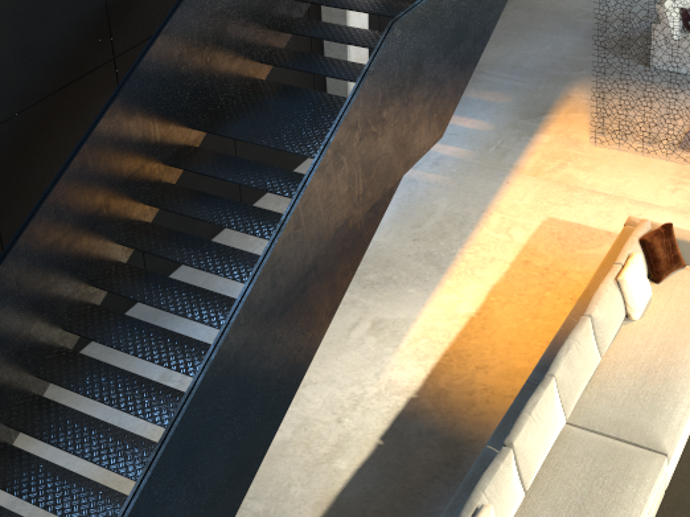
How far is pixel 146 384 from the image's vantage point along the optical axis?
26.5ft

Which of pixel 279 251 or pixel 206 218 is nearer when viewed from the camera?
pixel 279 251

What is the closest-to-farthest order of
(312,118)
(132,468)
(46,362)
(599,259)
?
(132,468), (46,362), (312,118), (599,259)

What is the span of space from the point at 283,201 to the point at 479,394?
11.0 feet

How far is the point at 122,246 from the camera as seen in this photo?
863 cm

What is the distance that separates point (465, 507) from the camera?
7372 millimetres

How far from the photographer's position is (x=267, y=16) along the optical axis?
943 cm

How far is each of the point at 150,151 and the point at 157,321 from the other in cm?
209

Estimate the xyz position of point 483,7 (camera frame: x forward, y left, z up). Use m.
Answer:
(8.89, -1.08, 1.94)

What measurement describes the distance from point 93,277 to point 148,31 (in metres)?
2.27

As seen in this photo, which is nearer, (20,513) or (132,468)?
(132,468)

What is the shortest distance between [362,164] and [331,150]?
0.47 m

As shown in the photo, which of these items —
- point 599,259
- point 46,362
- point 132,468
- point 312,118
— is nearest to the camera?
point 132,468

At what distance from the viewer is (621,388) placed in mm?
8573

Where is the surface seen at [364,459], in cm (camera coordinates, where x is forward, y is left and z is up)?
(876, -15, -139)

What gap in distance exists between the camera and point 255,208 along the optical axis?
8.58 metres

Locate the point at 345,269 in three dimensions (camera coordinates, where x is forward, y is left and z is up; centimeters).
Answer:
(794, -1, -6)

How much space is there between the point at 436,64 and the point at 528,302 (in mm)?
2597

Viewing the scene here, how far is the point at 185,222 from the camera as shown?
10.8 m

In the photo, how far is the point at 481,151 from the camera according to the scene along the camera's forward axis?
483 inches

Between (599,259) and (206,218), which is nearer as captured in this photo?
(206,218)

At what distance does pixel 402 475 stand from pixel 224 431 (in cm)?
193

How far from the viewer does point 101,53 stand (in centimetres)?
915
